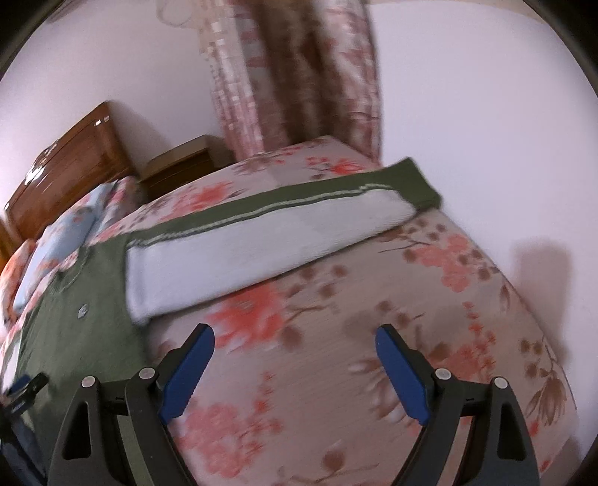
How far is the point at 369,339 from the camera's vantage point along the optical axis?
0.156 metres

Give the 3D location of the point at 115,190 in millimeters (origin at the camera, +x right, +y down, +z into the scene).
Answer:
(-1106, -432, 1060)

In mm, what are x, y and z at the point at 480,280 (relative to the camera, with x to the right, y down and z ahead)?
(175, 19, 163)

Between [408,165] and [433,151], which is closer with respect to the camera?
[433,151]

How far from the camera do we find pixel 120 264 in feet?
0.770

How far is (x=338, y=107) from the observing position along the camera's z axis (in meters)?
0.315

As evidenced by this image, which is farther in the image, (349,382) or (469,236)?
(469,236)

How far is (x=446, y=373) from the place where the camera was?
64mm

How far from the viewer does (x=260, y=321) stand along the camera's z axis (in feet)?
0.592

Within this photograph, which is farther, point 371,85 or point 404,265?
point 371,85

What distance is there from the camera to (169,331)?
0.186 meters

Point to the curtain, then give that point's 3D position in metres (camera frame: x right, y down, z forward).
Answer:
(299,75), at (0.010, -0.343, 0.324)

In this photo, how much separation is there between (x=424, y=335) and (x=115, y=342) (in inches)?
10.99

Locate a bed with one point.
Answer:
(374, 337)

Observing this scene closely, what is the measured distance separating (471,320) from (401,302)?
6.7cm

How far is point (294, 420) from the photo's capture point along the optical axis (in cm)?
12.7

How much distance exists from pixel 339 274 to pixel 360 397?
105 mm

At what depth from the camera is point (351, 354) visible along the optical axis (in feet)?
0.497

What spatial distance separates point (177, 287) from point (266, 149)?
309 mm
